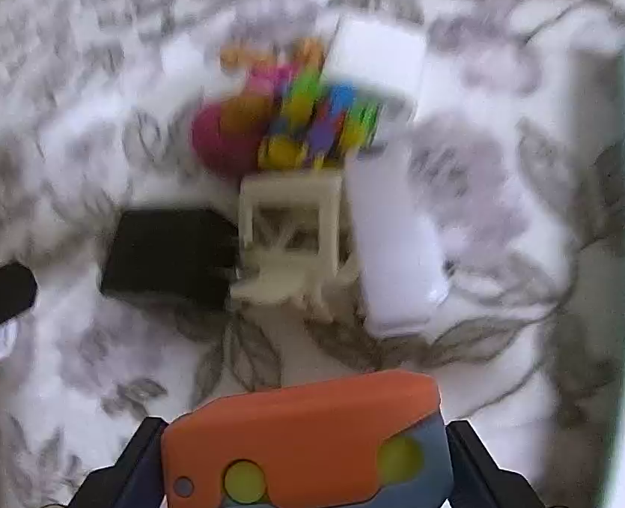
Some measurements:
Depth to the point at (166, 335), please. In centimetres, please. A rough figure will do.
The depth is 19 centimetres.
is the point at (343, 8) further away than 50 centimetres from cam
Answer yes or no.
No.
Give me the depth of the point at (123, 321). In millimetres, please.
Maybe 202 millimetres.
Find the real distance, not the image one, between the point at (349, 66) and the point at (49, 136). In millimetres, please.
221 millimetres
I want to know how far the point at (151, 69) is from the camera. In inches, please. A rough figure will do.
The depth is 10 inches.
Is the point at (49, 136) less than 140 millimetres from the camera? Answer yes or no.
No.
